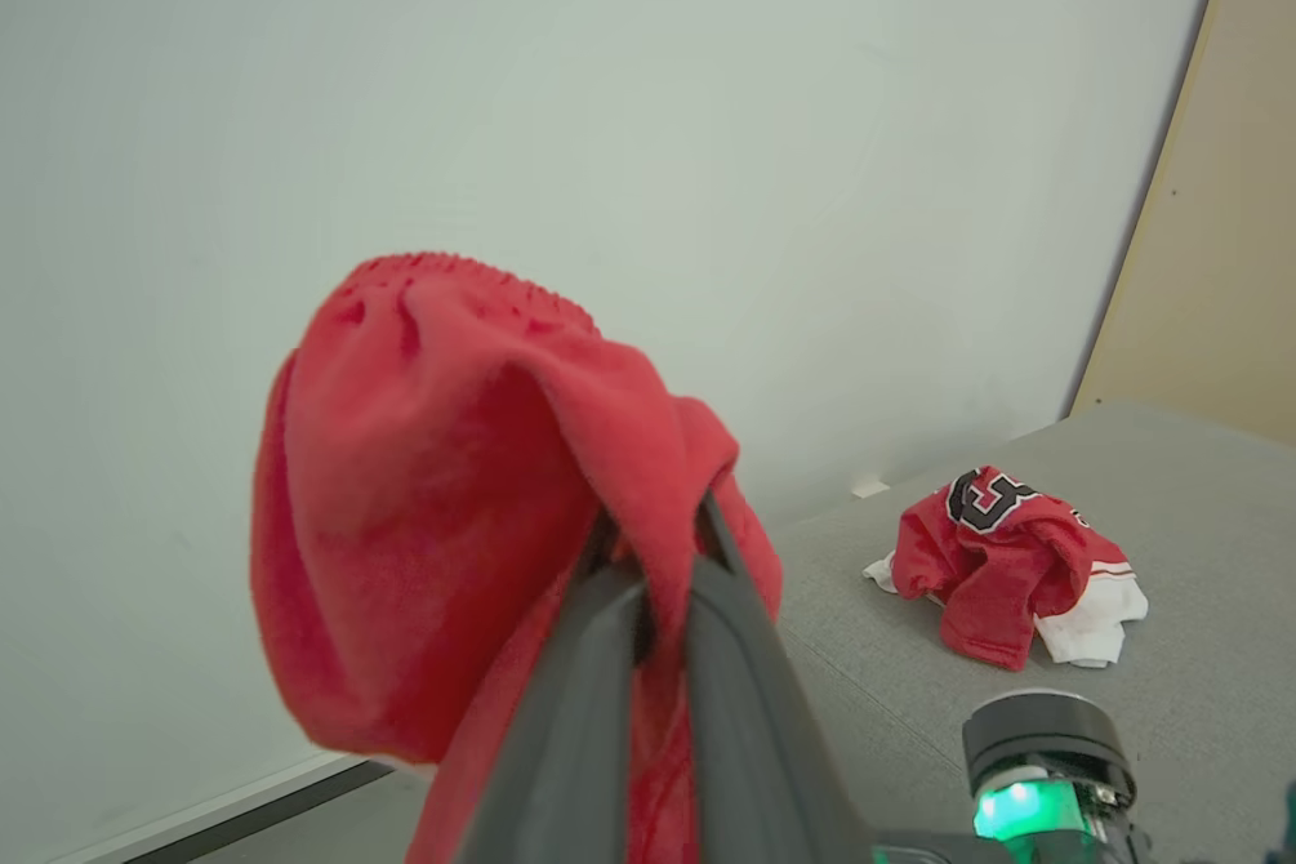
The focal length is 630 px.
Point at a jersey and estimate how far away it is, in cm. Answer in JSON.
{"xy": [1009, 561], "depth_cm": 47.4}
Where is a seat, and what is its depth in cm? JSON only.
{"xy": [1234, 582], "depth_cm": 58.2}
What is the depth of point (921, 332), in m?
1.11
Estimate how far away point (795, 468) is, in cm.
104.1
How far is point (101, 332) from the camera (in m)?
0.46
